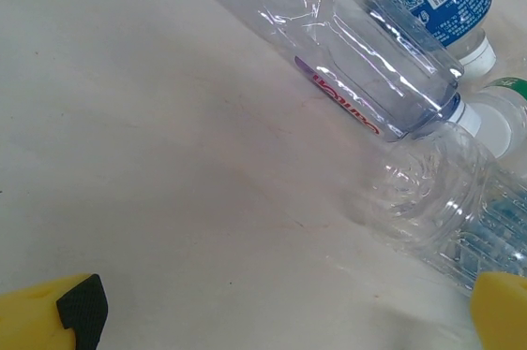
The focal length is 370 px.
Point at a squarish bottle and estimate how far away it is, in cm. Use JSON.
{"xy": [445, 204], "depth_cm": 14.7}
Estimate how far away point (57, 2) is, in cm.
15.9
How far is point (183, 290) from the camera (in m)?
0.142
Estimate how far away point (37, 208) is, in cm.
13.1
